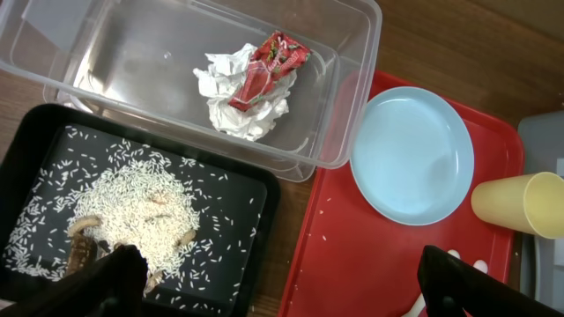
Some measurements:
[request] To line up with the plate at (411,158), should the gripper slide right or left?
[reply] right
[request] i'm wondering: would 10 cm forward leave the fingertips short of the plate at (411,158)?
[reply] Yes.
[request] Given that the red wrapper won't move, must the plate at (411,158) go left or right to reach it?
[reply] left
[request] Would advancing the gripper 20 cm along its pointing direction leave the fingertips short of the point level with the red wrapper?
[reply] Yes.
